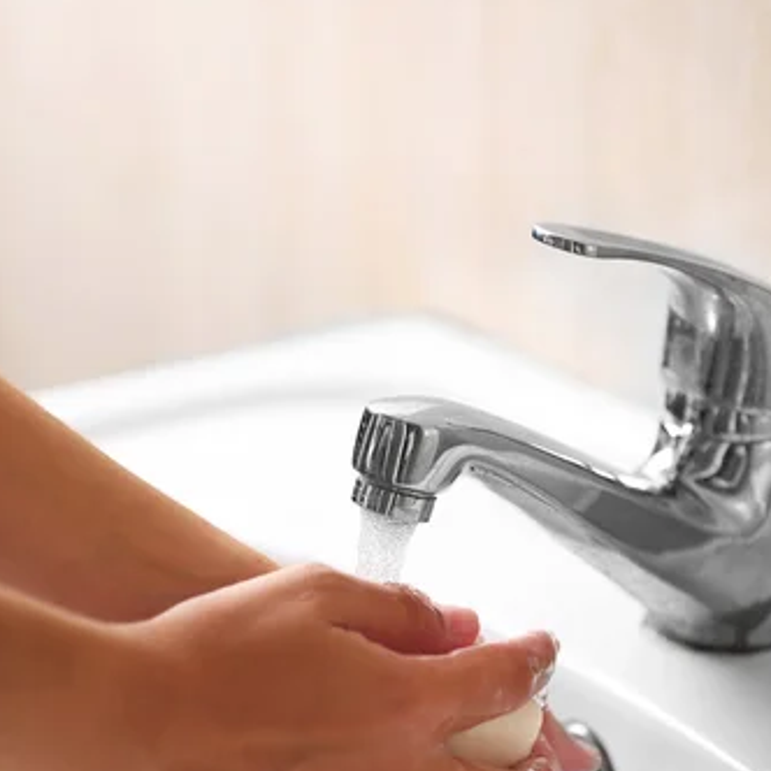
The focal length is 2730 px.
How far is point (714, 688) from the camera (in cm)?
97.9
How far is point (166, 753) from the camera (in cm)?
77.5
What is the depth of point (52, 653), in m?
0.765
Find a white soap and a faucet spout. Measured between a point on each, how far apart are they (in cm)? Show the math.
White soap: at (500, 737), depth ≈ 86.7 cm
Faucet spout: at (623, 523), depth ≈ 95.2 cm
Offset across the image ≈ 7.9 cm
Depth offset = 95.2 - 86.7 = 8.5 cm
Total distance = √(offset across the image² + depth offset²) = √(7.9² + 8.5²) = 11.6 cm
